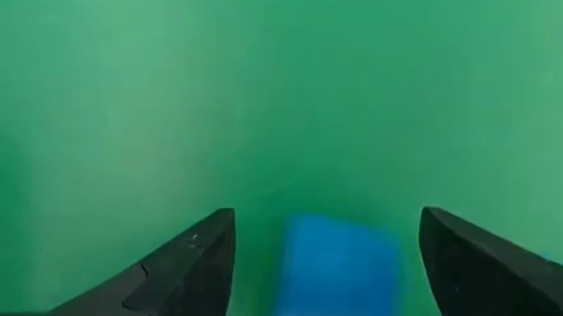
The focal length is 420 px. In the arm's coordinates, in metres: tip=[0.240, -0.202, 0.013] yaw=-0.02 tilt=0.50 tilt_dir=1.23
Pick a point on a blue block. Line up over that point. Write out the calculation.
Blue block: at (336, 289)
Going straight down, the gripper lands at: (315, 228)
Error right in the picture ≈ 0.004 m
Error up in the picture ≈ -0.017 m
Picture right, in the arm's axes = (cos(yaw), sin(yaw)) = (cos(-0.02), sin(-0.02)) = (1.000, -0.020)
Picture up, in the arm's axes = (-sin(yaw), cos(yaw)) = (0.020, 1.000)
Move = error right × picture right + error up × picture up = 0.004 × (1.000, -0.020) + (-0.017) × (0.020, 1.000) = (0.004, -0.017) m
Goal = tip + move = (0.240, -0.202) + (0.004, -0.017) = (0.244, -0.219) m
Distance to move = √(0.004² + (-0.017)²) = 0.017 m
Lined up before moving (within 0.02 m)? 0.017 < 0.02, so yes
